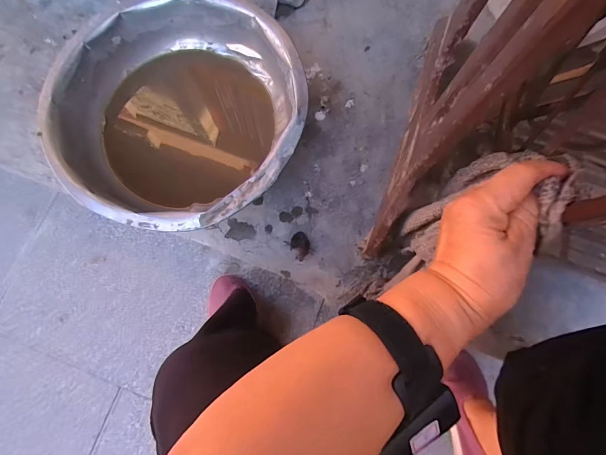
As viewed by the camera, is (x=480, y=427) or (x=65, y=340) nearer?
(x=480, y=427)

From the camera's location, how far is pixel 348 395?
0.606ft

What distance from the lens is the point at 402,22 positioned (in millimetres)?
609

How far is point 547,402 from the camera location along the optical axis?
38.2 centimetres

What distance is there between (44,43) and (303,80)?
1.658 feet

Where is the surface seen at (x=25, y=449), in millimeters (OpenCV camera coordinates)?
(-514, 410, 631)

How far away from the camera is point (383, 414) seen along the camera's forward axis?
0.627 feet

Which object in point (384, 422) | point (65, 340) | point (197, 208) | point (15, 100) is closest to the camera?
point (384, 422)

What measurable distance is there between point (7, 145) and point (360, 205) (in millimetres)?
612

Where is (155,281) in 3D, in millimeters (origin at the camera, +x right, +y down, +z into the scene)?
(-299, 109, 684)

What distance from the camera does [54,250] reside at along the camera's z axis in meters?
0.702

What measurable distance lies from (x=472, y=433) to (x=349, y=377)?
49.3cm

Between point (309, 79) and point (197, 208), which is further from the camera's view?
point (309, 79)

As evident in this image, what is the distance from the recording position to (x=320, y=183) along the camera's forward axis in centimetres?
55.4

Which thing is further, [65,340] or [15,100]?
[65,340]

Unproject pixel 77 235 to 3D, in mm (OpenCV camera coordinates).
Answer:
(-474, 16, 701)

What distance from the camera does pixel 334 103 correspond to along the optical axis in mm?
580

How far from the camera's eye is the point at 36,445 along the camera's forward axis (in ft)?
2.079

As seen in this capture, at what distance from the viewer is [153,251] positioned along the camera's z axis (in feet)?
2.288

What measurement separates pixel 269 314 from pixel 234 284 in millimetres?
92

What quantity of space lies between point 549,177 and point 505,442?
418mm

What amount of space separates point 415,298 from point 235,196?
0.983 feet

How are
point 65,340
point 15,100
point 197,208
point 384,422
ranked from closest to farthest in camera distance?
point 384,422 < point 197,208 < point 15,100 < point 65,340
